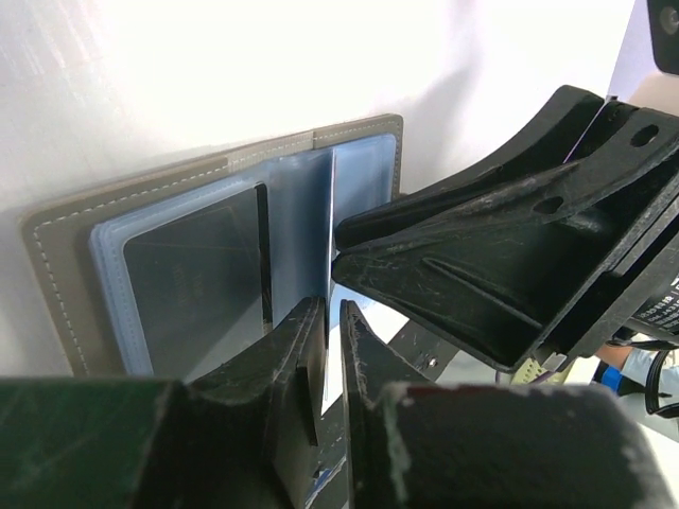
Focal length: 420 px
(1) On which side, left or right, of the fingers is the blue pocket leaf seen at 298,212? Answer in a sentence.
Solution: The blue pocket leaf seen at 298,212 is positioned to the gripper's left.
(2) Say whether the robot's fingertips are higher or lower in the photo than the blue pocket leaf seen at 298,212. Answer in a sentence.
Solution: The robot's fingertips are lower in the photo.
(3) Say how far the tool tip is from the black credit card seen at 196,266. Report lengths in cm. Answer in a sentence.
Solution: The distance from the fingertips to the black credit card seen at 196,266 is 4.8 cm.
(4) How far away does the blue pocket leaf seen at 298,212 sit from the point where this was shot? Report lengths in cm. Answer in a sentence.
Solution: The camera is separated from the blue pocket leaf seen at 298,212 by 16.1 cm.
